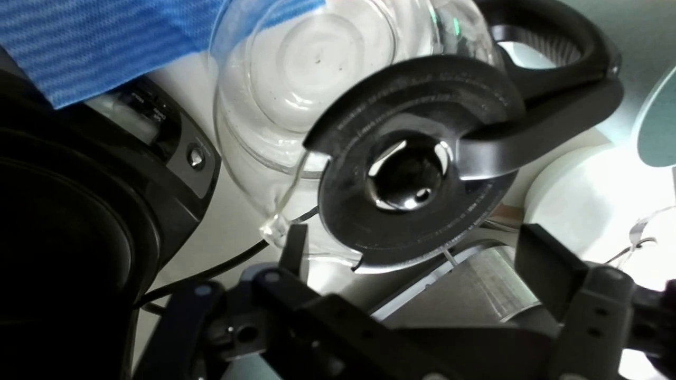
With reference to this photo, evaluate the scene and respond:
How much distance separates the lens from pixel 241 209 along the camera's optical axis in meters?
0.313

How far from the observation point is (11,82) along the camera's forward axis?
0.180 m

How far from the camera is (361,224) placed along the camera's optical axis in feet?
0.543

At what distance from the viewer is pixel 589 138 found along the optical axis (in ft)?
1.234

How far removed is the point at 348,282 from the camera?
39.3cm

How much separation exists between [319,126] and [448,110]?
48 millimetres

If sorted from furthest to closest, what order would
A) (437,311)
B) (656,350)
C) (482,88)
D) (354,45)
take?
1. (437,311)
2. (354,45)
3. (482,88)
4. (656,350)

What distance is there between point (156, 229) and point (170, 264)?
0.101 meters

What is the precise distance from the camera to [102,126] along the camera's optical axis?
0.207 metres

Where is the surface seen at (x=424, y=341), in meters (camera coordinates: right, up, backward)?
(0.020, -0.035, -0.091)

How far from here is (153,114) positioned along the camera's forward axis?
23.2 centimetres

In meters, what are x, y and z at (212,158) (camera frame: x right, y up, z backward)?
(-0.087, 0.023, -0.261)

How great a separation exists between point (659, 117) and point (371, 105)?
0.227m

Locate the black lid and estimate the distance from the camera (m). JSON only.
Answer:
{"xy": [381, 227], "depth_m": 0.169}

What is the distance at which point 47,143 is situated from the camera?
19.1cm

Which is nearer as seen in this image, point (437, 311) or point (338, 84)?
point (338, 84)

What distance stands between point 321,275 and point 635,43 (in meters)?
0.291

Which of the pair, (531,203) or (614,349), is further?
(531,203)
